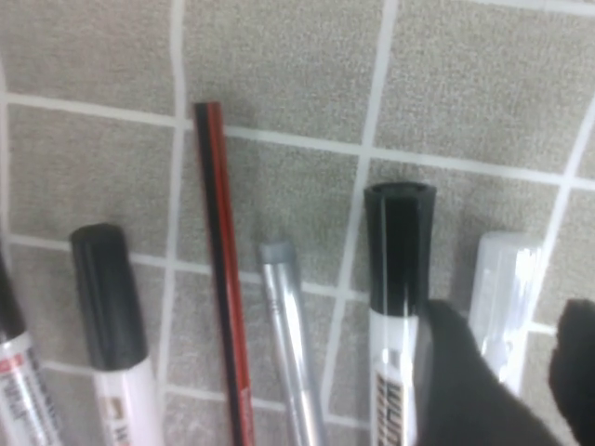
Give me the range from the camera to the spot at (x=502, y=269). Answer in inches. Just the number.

5.7

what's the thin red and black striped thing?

it looks like a red and black striped pencil.

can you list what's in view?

there are some markers with dark caps, a striped pencil, a silver pen, a whitish cylindrical item and dark gripper fingers, all over a grey cloth with white grid lines.

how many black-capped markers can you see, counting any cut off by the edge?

there are three black-capped markers.

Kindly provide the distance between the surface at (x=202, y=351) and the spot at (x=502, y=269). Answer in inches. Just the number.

3.4

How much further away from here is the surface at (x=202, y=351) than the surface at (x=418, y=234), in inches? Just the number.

1.3

